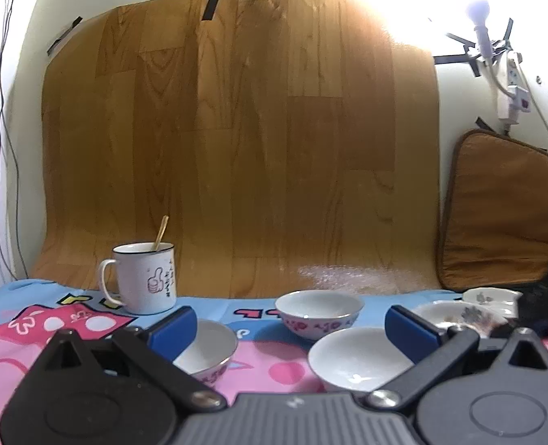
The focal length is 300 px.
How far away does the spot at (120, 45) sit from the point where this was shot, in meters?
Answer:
Relative to the camera, the spot at (120, 45) sits at a depth of 0.448 m.
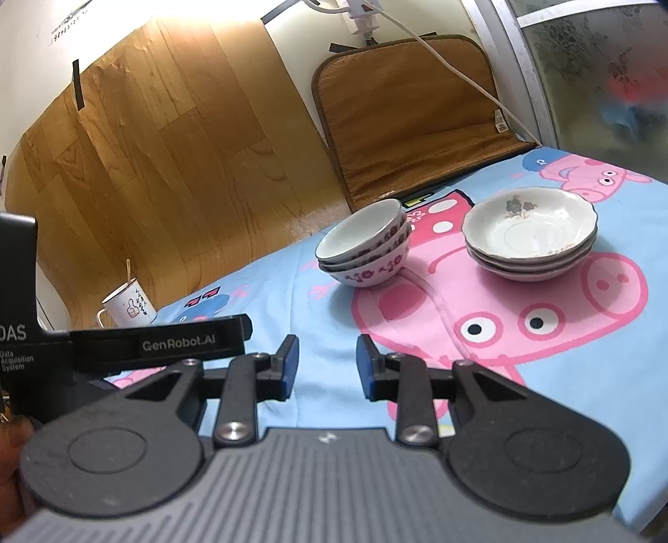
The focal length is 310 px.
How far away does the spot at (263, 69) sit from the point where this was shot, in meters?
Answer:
Relative to the camera, the spot at (263, 69) sits at a depth of 0.476 m.
